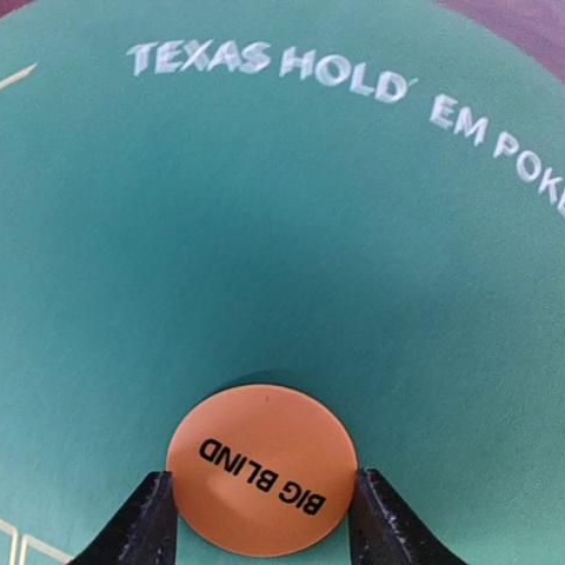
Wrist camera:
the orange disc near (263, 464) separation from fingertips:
11 millimetres
